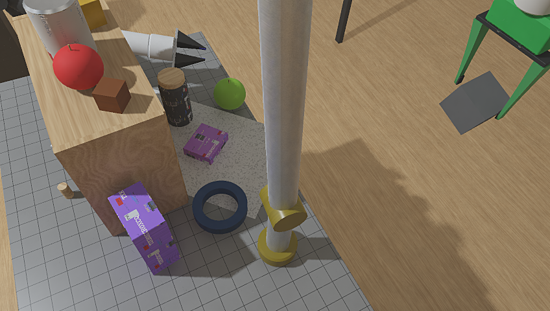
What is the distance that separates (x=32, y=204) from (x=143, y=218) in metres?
0.35

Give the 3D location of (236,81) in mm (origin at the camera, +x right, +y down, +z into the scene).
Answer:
(-95, -181, 947)

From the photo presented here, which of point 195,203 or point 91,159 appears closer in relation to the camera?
point 91,159

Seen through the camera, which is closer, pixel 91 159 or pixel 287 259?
pixel 91 159

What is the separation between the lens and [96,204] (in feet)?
2.21

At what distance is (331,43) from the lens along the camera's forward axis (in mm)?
2654

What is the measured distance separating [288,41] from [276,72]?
0.04m

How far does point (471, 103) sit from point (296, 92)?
1.066 feet

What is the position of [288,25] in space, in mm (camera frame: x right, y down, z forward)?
(11, -106, 313)

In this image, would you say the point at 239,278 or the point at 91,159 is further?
the point at 239,278

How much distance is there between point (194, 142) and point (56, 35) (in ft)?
1.22

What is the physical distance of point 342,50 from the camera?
2612mm

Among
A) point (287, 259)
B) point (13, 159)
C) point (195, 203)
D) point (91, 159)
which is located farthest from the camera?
point (13, 159)

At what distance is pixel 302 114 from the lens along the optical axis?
1.390 ft

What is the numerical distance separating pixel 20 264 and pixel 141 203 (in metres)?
0.31

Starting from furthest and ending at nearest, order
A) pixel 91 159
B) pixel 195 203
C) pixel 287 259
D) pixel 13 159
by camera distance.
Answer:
pixel 13 159, pixel 195 203, pixel 287 259, pixel 91 159

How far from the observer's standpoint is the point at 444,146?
85.50 inches

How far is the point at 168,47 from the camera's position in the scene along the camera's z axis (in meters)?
0.91

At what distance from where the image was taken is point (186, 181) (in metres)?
0.86

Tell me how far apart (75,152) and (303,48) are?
15.56 inches

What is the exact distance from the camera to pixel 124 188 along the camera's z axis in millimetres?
681

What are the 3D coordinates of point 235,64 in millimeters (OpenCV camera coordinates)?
(-252, -586, 2480)

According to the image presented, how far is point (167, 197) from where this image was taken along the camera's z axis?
77.0 centimetres
